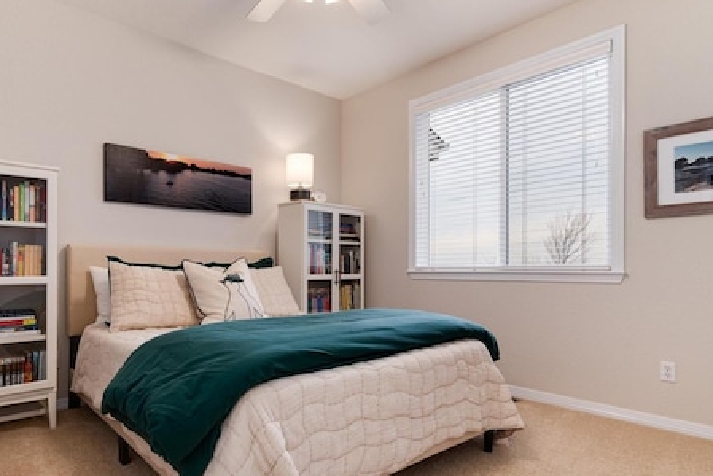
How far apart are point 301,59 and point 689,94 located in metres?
2.54

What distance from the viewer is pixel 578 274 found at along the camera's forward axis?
3.10 metres

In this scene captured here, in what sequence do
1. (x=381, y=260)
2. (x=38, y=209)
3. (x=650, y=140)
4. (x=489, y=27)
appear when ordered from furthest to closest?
(x=381, y=260) > (x=489, y=27) > (x=650, y=140) > (x=38, y=209)

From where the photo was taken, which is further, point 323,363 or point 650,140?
point 650,140

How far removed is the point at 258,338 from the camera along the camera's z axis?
1.65 m

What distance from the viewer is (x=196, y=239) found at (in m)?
3.42

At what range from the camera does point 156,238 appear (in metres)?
3.18

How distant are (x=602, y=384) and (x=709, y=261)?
35.8 inches

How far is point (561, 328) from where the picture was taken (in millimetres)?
3167

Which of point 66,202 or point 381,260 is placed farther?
point 381,260

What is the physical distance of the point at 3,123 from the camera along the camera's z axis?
99.2 inches

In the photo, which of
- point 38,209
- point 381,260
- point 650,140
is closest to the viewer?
point 38,209

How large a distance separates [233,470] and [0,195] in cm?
207

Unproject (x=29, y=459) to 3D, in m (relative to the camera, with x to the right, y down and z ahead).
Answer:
(-1.56, 1.05, 1.89)

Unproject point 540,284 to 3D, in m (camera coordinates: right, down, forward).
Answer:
(1.24, 0.33, 3.28)

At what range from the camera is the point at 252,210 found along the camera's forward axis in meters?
3.79

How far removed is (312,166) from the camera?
4110 millimetres

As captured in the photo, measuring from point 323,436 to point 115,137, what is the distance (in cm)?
259

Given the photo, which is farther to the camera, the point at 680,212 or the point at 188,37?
the point at 188,37

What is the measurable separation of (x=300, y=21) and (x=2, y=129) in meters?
2.02

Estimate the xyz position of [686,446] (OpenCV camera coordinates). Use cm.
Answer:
(168, 109, 248)

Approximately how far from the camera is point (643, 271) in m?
2.88

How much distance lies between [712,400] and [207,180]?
347 centimetres
